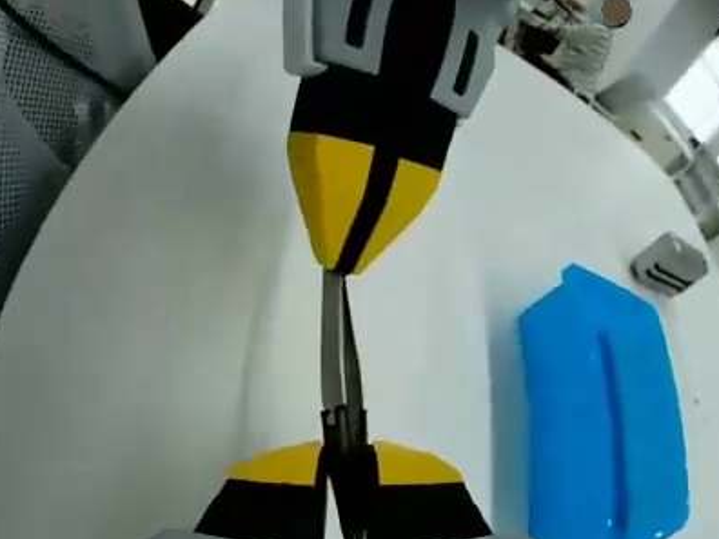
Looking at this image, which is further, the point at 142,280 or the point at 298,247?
the point at 298,247

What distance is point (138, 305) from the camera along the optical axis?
0.144m

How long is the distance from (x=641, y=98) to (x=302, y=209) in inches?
97.11

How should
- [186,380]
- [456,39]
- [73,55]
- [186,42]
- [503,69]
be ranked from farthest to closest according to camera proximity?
[503,69], [186,42], [73,55], [186,380], [456,39]

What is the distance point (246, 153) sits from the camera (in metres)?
0.212

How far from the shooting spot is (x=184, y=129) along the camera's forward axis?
7.99 inches

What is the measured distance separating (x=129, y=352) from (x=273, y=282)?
7.4 centimetres

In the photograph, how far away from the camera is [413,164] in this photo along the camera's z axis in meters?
0.127

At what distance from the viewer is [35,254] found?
5.12 inches

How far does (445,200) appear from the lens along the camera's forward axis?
26.3 centimetres

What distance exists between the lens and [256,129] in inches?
8.91

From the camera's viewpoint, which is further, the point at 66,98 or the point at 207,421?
the point at 66,98

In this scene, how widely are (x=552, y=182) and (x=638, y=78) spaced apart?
215.0 centimetres

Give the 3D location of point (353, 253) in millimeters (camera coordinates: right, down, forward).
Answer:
(-2, -6, 133)

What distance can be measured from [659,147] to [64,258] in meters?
3.456

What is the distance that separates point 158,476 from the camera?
0.114m

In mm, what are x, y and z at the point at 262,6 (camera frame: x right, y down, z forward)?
(-102, -283, 333)

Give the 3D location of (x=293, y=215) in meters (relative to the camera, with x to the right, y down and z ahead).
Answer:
(-0.035, -0.029, 0.202)

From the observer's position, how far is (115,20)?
18.0 centimetres

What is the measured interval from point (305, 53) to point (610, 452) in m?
0.287

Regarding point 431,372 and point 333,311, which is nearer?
point 333,311

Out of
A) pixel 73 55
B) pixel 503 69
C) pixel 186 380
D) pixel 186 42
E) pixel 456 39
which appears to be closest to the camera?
pixel 456 39

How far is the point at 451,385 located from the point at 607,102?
2.286 meters
